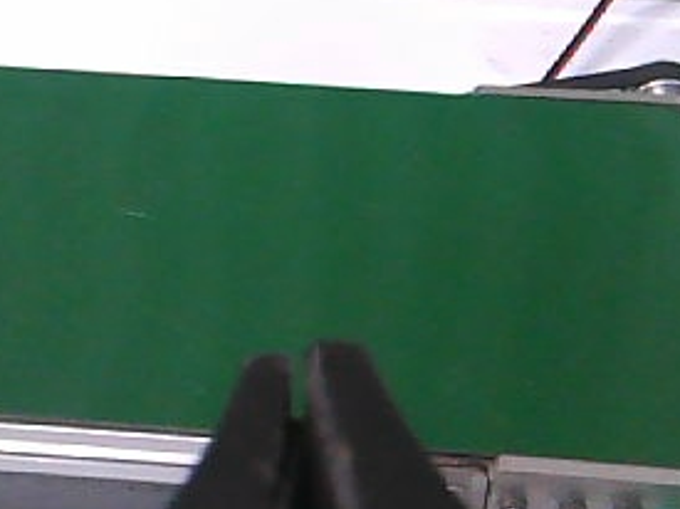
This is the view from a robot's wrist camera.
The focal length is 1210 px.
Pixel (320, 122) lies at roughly 408 millimeters from the camera.
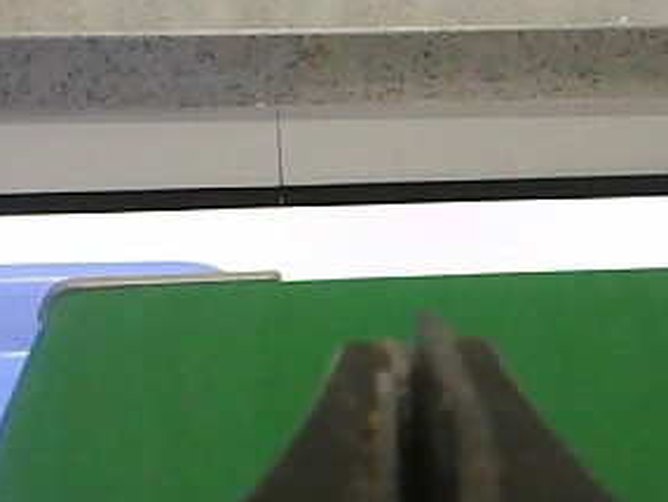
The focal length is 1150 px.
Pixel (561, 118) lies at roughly 581 millimeters from the camera.
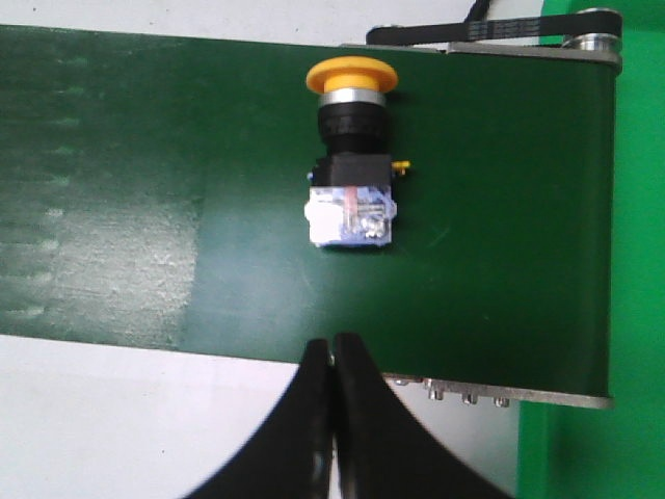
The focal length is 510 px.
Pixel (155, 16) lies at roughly 324 millimeters from the camera.
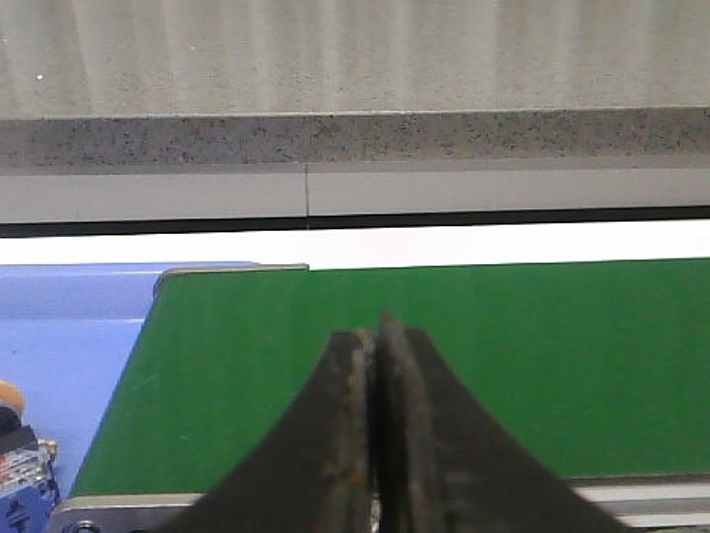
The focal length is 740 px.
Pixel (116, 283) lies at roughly 473 millimeters from the camera.
